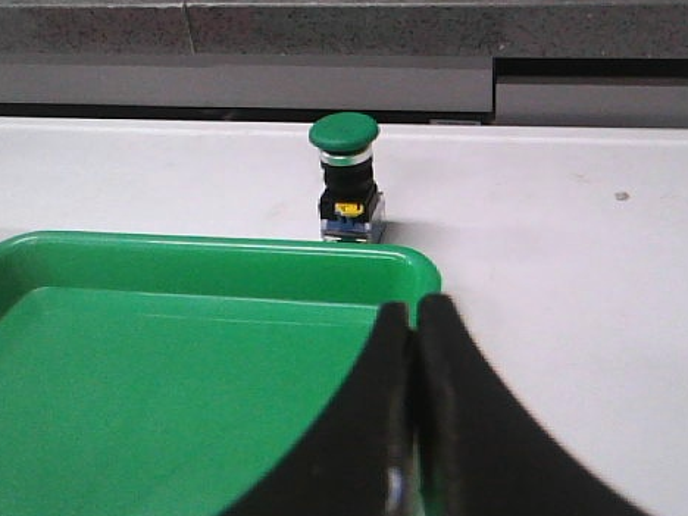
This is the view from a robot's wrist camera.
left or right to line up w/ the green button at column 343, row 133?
The green button at column 343, row 133? left.
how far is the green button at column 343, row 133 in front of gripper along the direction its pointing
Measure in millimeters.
270 millimeters more.
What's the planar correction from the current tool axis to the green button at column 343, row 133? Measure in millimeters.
You'd move 40 millimeters left and 53 millimeters down.
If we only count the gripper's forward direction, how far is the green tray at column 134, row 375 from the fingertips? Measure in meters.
Estimated 0.189 meters.
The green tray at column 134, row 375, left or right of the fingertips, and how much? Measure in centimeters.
13.4 centimeters left or so.
